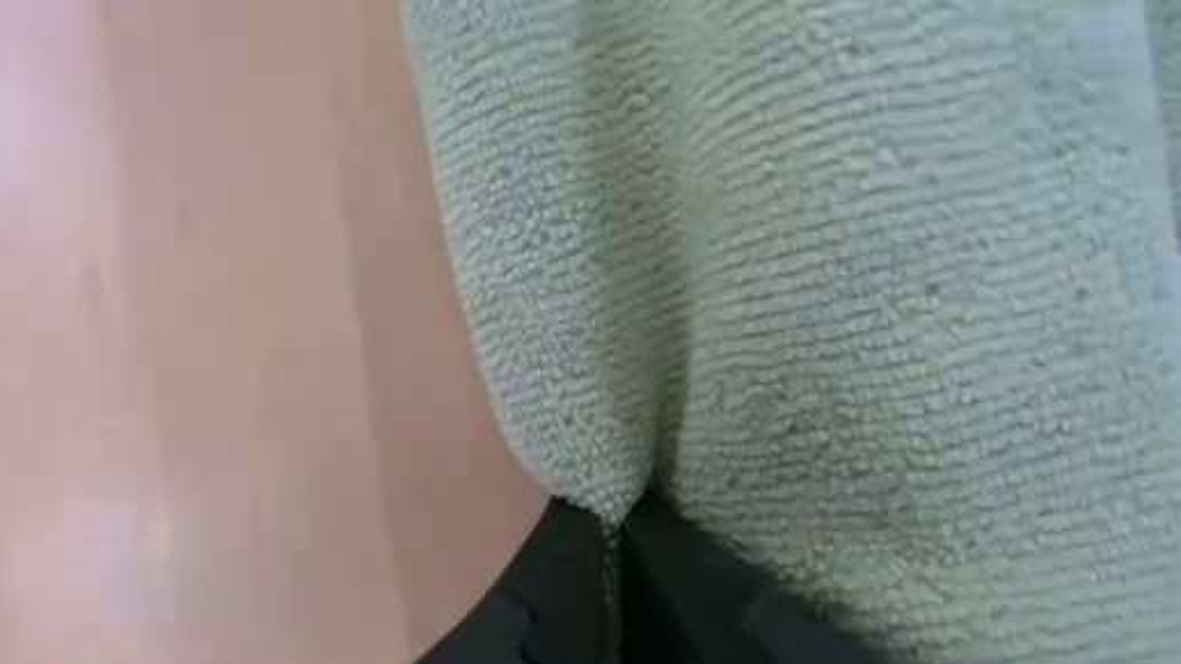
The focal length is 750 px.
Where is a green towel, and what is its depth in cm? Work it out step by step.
Location: (822, 209)
Edges: (474, 340), (1177, 340)
Size in the image = 1177 − 474 = 703 px
Physical size ≈ 9.3 cm
Depth = focal length × physical size / size in the image = 750 × 9.3 / 703 = 9.9 cm
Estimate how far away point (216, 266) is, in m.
0.140
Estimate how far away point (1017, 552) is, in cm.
9.7
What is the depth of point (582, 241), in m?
0.103
